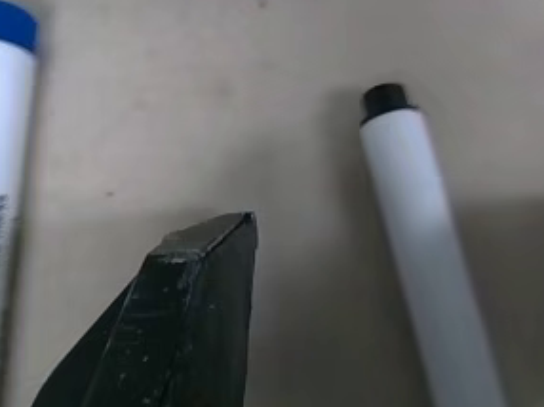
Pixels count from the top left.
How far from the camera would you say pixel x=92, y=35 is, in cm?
13.0 centimetres
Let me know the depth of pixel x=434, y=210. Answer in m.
0.106 metres
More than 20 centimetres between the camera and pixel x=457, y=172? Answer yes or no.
no
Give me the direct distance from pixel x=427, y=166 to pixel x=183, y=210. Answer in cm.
3.8 centimetres
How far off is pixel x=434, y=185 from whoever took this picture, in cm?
10.7 centimetres
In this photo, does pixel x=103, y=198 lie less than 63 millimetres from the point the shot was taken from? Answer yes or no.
no
